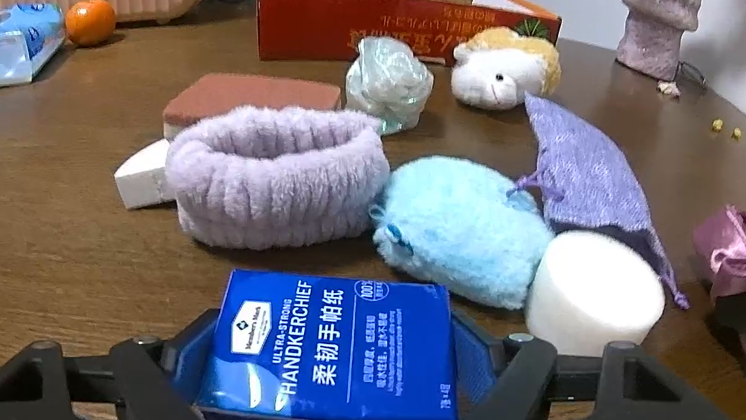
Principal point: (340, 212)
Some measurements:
**Assuming the axes x right, y down, z forward, what is the location of the blue handkerchief pack in centimetres relative to the camera?**
(0.0, 4.1, 12.6)

**Estimate the camera-relative 3D coordinates of the lilac fluffy headband. Units: centimetres. Axes: x right, y down, z forward.**
(-2.3, -0.8, 18.0)

**xyz of the plush toy relative to the camera, in centimetres, axes x right, y down, z forward.**
(13.8, -10.4, 35.0)

**Report the vector from the camera to the white foam cylinder as three numbers in centimetres, with axes x right, y down, z forward.**
(10.3, 3.5, 16.0)

**Hey, could you tell me where the light-blue fluffy pouch sits relative to the gripper camera? Give me x, y, z in centimetres, with the axes defined as x right, y down, z forward.**
(4.9, 1.1, 18.5)

